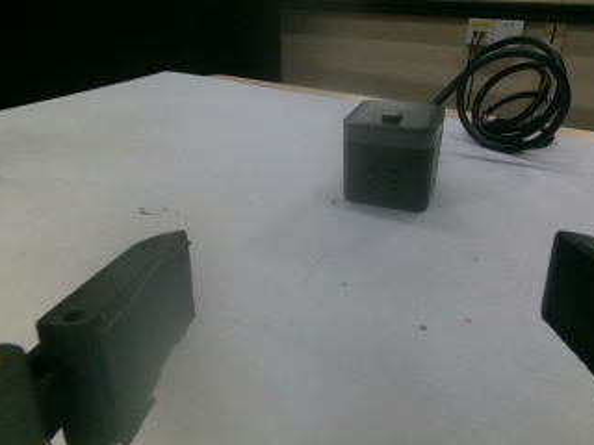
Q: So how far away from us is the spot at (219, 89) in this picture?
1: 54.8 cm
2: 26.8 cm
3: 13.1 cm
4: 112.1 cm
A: 1
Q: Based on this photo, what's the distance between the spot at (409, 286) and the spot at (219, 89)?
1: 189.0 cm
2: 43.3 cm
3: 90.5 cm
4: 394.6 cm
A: 2
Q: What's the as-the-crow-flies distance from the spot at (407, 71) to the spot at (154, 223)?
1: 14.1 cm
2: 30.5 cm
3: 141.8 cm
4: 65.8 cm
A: 3
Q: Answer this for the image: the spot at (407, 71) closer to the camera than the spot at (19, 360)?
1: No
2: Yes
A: 1
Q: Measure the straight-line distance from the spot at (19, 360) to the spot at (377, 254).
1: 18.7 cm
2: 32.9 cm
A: 1
